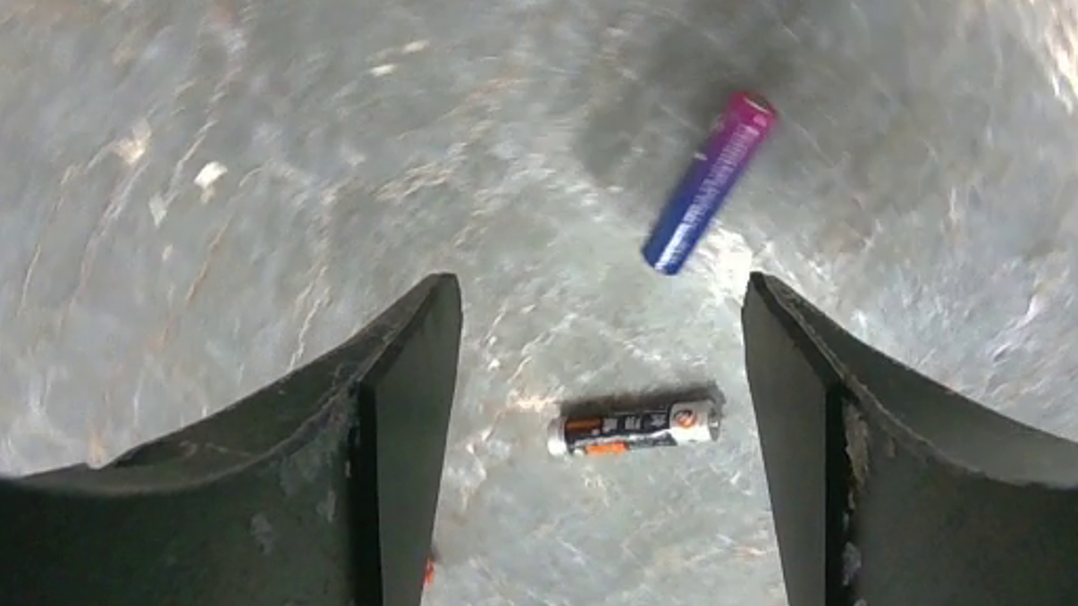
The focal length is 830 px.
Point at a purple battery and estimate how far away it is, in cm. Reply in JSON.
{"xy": [744, 125], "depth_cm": 17.0}
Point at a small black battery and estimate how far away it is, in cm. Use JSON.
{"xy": [679, 423], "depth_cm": 19.4}
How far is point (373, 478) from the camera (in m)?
0.094
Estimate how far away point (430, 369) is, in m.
0.125
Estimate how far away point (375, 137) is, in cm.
20.1
